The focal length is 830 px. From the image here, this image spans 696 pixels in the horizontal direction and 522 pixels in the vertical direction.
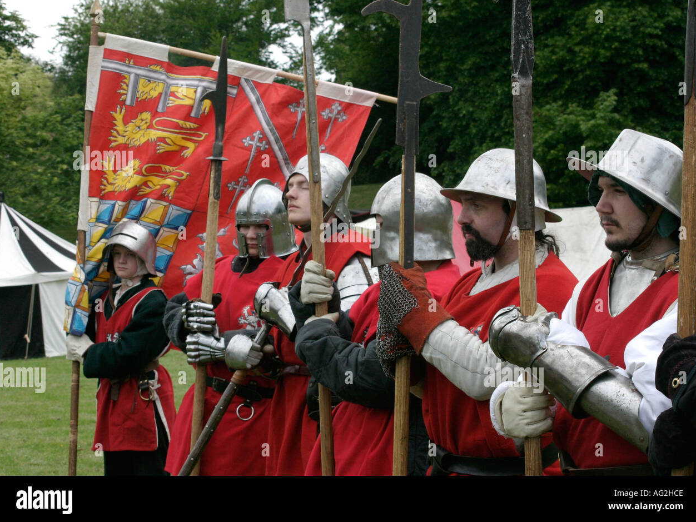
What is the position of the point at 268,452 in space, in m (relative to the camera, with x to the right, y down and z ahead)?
(-0.44, 1.06, 4.60)

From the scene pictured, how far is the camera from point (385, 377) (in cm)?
339

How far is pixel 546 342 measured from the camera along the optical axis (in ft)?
8.30

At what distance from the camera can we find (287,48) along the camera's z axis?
1338 inches

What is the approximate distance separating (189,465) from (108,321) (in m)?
1.45

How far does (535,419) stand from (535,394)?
78mm

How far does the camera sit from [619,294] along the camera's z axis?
2.82 m

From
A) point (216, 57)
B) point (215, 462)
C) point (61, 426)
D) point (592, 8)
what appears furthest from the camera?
point (592, 8)

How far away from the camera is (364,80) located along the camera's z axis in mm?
26068

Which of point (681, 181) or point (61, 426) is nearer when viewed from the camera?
point (681, 181)

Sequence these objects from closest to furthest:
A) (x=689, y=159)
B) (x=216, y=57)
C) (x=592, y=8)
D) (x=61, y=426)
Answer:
1. (x=689, y=159)
2. (x=216, y=57)
3. (x=61, y=426)
4. (x=592, y=8)

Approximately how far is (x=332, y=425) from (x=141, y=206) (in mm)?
2586

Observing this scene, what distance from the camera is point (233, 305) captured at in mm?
4986

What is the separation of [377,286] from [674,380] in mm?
1756

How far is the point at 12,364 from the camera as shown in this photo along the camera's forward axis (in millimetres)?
14765

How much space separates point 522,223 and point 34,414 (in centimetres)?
923

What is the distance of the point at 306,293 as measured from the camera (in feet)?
12.3

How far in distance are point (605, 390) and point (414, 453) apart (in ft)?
3.87

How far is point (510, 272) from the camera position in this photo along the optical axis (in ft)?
10.5

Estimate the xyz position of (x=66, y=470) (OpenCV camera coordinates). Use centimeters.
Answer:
(-251, 187, 744)

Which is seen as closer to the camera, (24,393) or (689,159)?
(689,159)
